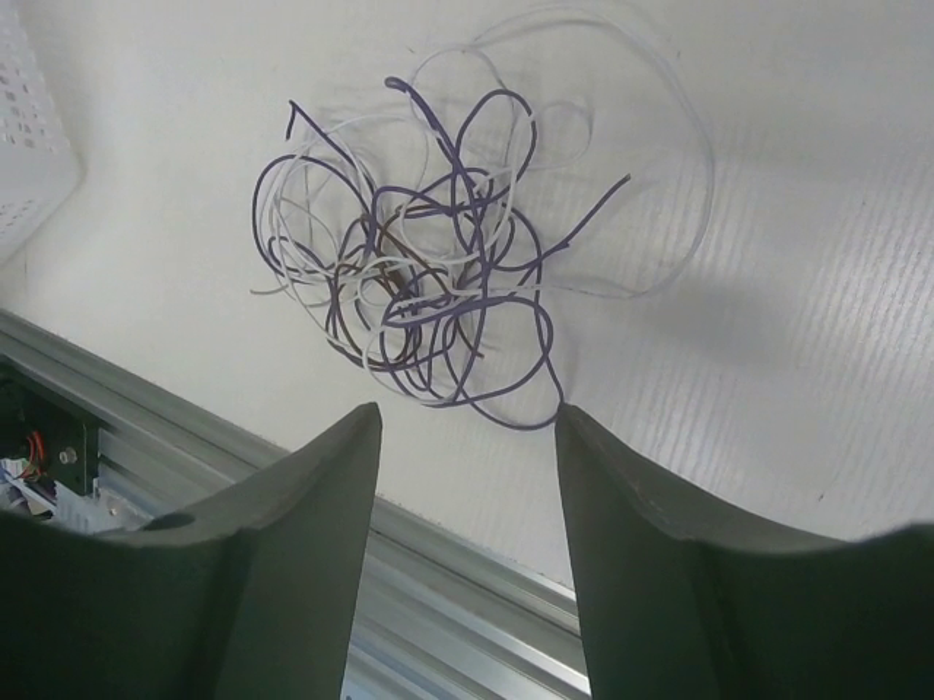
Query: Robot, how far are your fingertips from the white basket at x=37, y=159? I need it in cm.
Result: 36.3 cm.
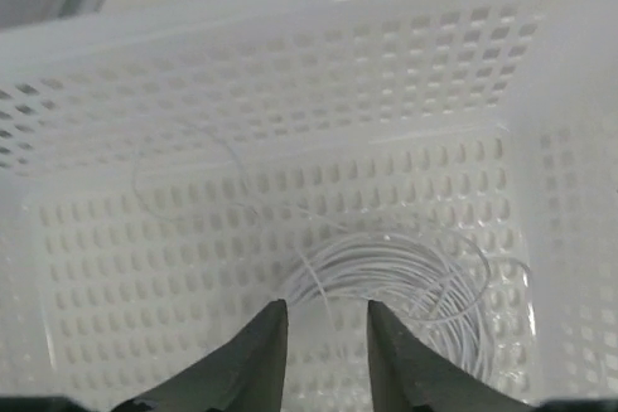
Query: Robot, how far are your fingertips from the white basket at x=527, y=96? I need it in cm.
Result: 15.0 cm.
